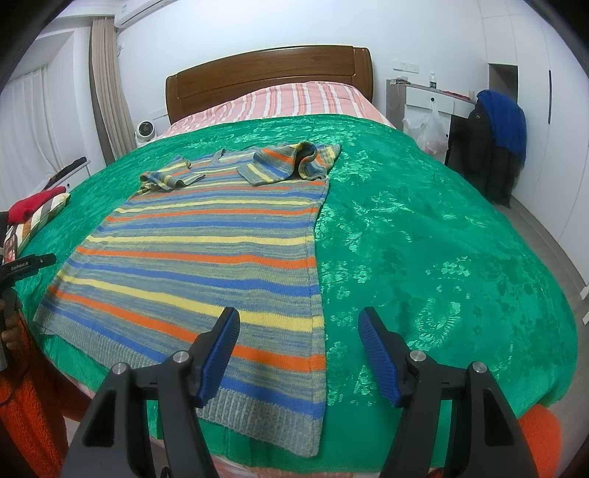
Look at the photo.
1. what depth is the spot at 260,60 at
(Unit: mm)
1356 mm
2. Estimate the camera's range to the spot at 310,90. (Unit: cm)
130.1 cm
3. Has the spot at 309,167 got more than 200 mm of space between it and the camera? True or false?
true
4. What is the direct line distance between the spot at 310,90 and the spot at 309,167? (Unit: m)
1.392 m
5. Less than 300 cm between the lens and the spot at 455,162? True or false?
true
